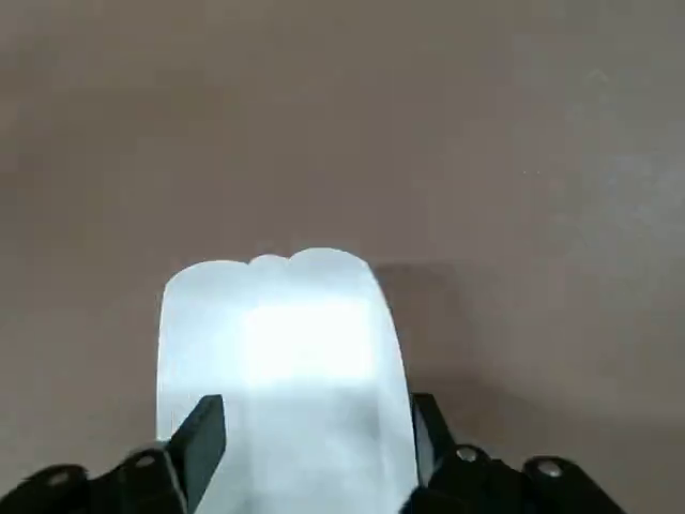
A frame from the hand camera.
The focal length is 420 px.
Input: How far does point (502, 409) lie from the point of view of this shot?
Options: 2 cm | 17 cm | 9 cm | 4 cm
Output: 17 cm
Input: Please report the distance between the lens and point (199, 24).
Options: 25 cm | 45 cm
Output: 25 cm
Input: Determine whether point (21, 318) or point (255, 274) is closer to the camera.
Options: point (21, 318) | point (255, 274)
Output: point (255, 274)
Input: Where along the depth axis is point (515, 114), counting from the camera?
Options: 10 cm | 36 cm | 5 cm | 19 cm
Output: 19 cm
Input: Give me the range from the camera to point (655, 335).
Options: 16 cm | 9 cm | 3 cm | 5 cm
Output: 16 cm
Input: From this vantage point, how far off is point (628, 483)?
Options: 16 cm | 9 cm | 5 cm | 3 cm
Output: 16 cm
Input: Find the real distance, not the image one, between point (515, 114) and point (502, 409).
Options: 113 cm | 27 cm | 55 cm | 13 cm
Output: 13 cm
